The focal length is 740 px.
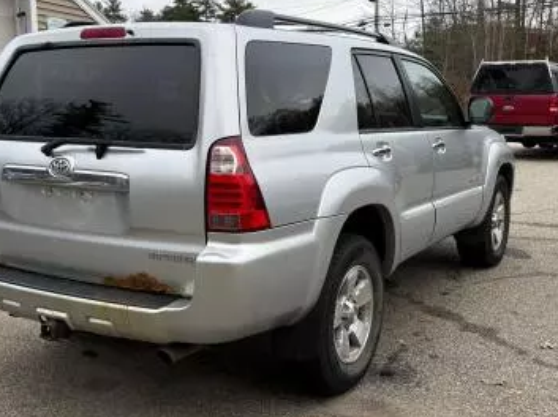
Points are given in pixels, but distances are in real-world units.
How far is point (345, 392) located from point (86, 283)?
141 cm

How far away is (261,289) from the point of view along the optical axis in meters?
2.95

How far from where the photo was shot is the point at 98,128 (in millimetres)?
3231

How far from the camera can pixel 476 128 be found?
573cm

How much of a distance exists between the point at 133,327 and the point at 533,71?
44.6ft

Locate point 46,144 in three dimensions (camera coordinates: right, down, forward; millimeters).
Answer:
(-1044, -288, 3277)

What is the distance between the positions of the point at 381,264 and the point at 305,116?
3.56 feet

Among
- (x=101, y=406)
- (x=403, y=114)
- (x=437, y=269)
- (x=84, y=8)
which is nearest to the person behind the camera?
(x=101, y=406)

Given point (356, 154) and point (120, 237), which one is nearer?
point (120, 237)

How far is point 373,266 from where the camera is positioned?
3839 millimetres

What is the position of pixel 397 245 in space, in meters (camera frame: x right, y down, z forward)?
(0.66, 0.21, 4.13)

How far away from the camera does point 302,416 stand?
351cm

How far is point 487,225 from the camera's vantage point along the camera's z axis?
19.6 ft

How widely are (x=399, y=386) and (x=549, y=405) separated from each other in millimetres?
729

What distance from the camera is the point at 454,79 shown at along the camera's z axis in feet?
134

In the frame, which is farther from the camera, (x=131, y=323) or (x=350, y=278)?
(x=350, y=278)

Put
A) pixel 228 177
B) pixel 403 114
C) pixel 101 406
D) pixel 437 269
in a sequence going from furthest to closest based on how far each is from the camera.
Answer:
pixel 437 269 > pixel 403 114 > pixel 101 406 > pixel 228 177

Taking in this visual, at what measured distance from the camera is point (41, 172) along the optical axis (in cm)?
324

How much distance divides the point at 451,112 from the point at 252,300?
2.90 meters

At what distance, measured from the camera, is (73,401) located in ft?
12.0

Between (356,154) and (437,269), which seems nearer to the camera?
(356,154)

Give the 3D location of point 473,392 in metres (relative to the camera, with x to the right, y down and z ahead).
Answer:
(0.99, 0.94, 3.81)

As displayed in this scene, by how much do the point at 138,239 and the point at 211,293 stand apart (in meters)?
0.41
